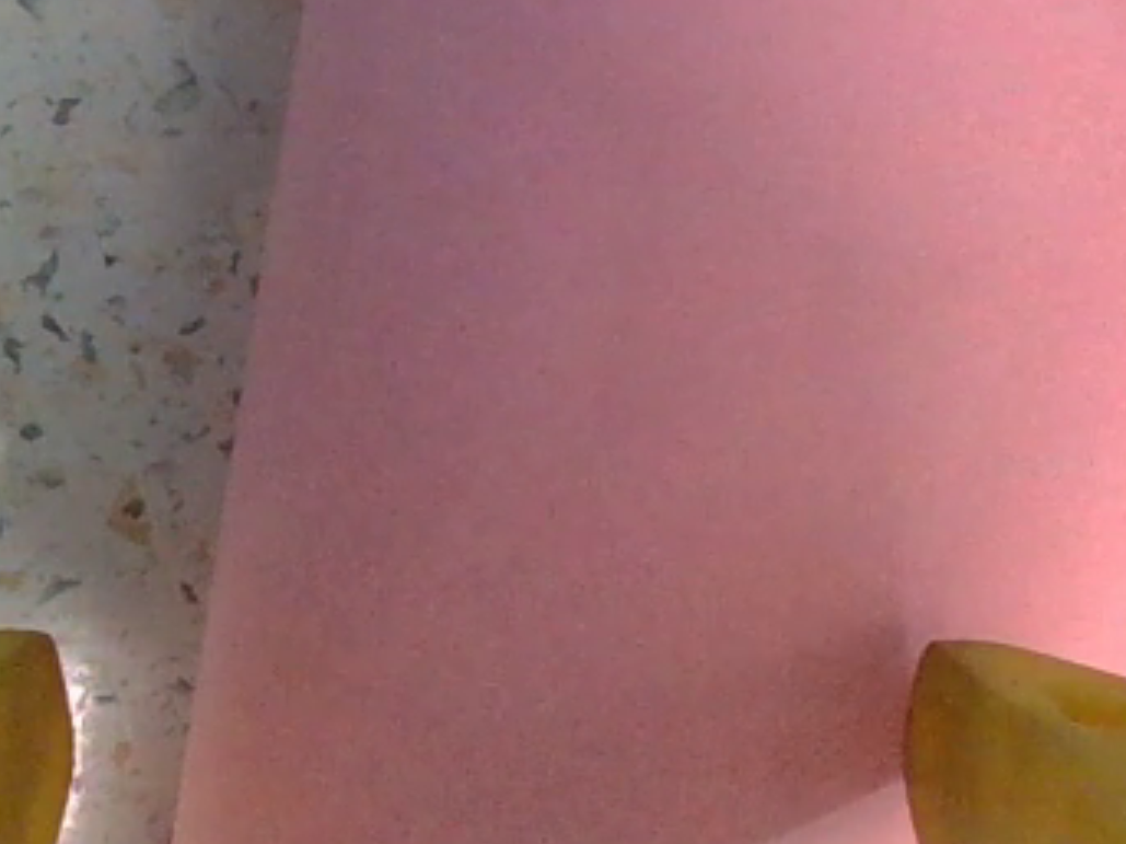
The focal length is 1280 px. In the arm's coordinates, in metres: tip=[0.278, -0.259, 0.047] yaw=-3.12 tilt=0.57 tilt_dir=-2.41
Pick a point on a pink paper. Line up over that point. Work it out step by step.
Pink paper: pixel (799, 274)
Where the gripper would land: (483, 710)
Gap right in the image ≈ 0.018 m
Gap up in the image ≈ 0.033 m
Image right, in the arm's axes = (cos(yaw), sin(yaw)) = (cos(-3.12), sin(-3.12)) = (-1.000, -0.022)
Image up, in the arm's axes = (-sin(yaw), cos(yaw)) = (0.022, -1.000)
Move = gap right * image right + gap up * image up = 0.018 * (-1.000, -0.022) + 0.033 * (0.022, -1.000) = (-0.017, -0.033) m
New position = tip + move = (0.278, -0.259) + (-0.017, -0.033) = (0.261, -0.292) m
Distance to move = sqrt((-0.017)^2 + (-0.033)^2) = 0.037 m
Lined up before the move (within 0.02 m)? 0.037 >= 0.02, so no
